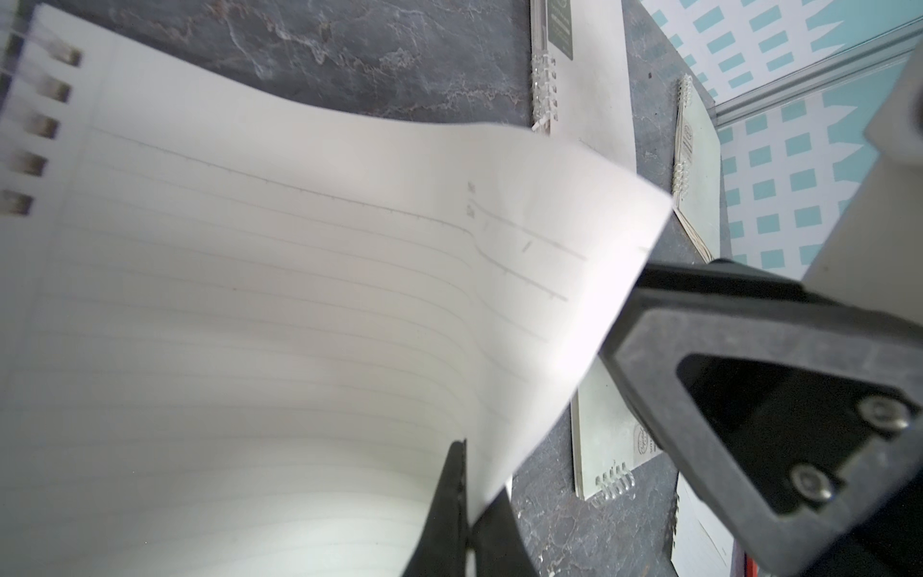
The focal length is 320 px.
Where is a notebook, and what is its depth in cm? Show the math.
Location: (697, 151)
Opposite edges: (695, 248), (697, 92)
Apparent size = √((697 − 695)² + (248 − 92)²) = 156 px
Real size ≈ 22.5 cm
Distance from the camera = focal length × real size / apparent size = 320 × 22.5 / 156 = 46.2 cm
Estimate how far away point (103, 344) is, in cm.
8.7
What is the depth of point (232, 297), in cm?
10.5
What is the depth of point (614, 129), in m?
0.288
